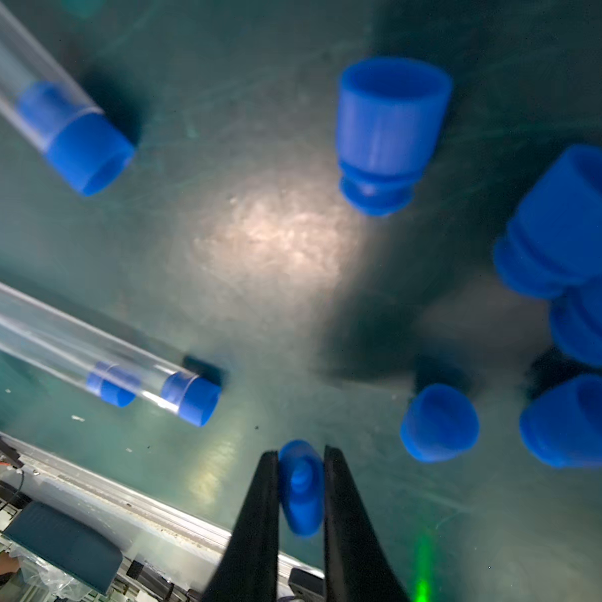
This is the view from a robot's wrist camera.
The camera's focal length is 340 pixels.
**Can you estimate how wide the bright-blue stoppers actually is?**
0.6 in.

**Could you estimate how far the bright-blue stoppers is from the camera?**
1.9 in.

